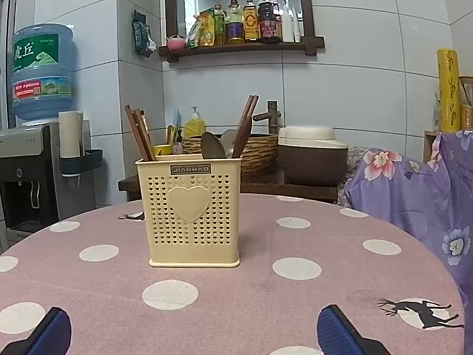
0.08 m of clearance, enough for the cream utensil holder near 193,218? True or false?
false
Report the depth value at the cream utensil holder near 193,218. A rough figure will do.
around 17 in
